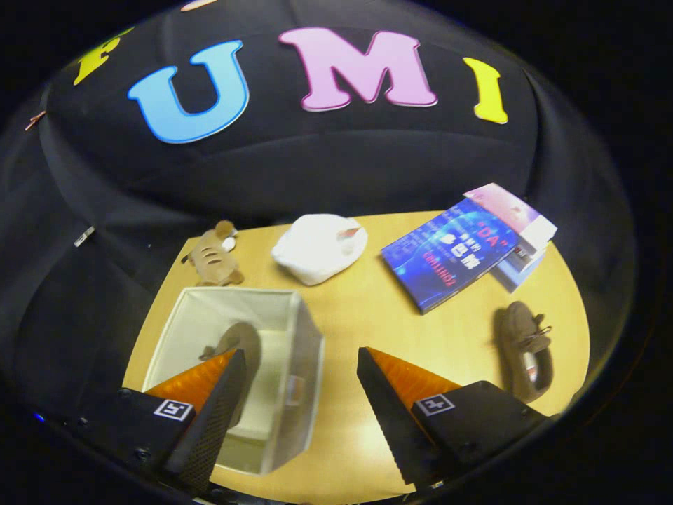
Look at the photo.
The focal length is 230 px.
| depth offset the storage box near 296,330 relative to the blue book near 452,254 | -17.0cm |
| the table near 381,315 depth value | 41.6cm |
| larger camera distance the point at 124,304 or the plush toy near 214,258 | The point at 124,304 |
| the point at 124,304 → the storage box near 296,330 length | 93.4cm |
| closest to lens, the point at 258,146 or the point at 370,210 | The point at 258,146 |
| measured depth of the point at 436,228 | 46.9cm |
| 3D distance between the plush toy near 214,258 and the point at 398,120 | 62.7cm |
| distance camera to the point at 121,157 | 42.2cm |
